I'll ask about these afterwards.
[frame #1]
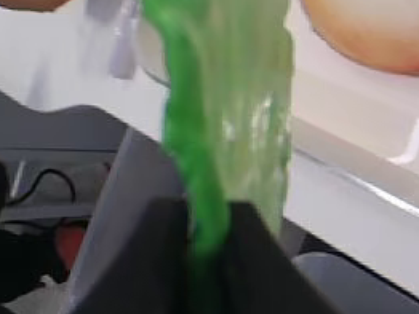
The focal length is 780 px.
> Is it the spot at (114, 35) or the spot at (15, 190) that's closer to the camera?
the spot at (114, 35)
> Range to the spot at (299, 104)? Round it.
37 centimeters
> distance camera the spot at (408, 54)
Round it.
32 centimeters
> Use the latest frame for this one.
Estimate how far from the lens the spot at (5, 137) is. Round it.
128 centimeters
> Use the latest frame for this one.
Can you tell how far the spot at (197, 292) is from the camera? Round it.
11 centimeters
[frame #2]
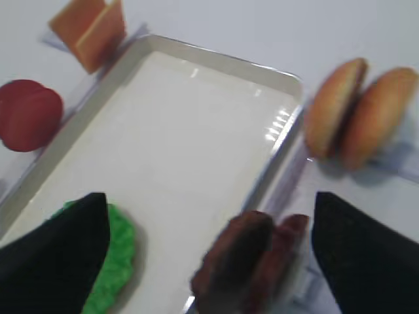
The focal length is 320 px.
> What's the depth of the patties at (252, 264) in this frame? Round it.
22 centimeters
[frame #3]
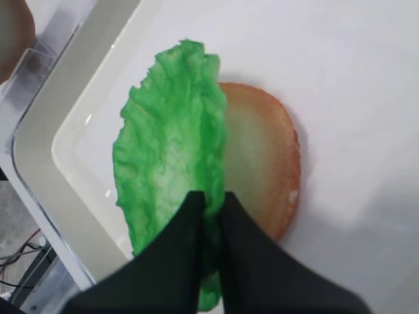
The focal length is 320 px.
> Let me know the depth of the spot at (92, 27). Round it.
21 centimeters
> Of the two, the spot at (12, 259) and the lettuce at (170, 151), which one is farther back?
the spot at (12, 259)
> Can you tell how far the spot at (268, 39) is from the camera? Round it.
18 centimeters
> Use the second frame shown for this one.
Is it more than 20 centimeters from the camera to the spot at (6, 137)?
yep
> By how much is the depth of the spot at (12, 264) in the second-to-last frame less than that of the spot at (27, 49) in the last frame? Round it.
17 centimeters
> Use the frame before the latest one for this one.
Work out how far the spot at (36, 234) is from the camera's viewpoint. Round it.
9 centimeters
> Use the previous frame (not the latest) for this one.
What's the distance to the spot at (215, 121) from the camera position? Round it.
38 centimeters
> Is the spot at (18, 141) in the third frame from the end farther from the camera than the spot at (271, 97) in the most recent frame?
yep
